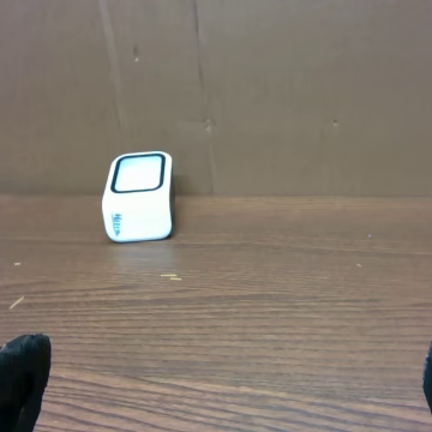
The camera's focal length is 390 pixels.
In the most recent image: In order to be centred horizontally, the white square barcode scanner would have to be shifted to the right.
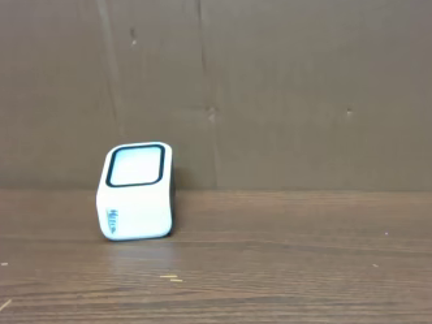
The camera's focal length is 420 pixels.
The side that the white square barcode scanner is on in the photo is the left.
